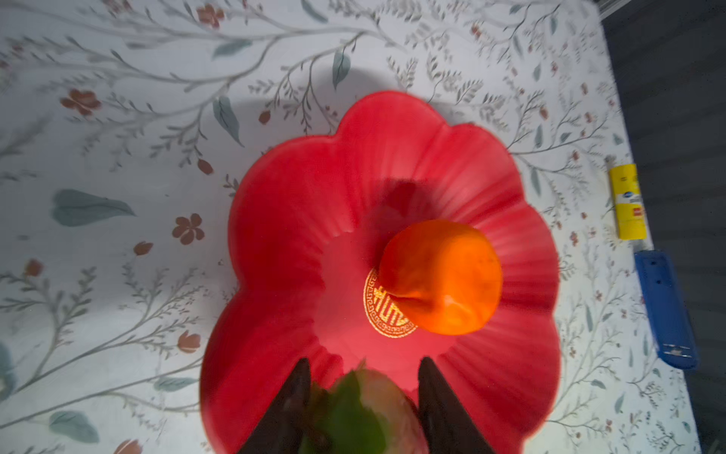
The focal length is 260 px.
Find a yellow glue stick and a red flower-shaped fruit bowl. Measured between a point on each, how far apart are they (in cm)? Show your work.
Yellow glue stick: at (624, 177), depth ≈ 35.0 cm
Red flower-shaped fruit bowl: at (331, 193), depth ≈ 16.4 cm
Gap across the image ≈ 38.3 cm
Depth gap = 35.0 − 16.4 = 18.6 cm
Distance = √(gap across the image² + depth gap²) = √(38.3² + 18.6²) = 42.6 cm
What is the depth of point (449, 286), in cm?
14.0
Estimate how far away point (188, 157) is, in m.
0.154
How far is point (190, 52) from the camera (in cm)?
16.1
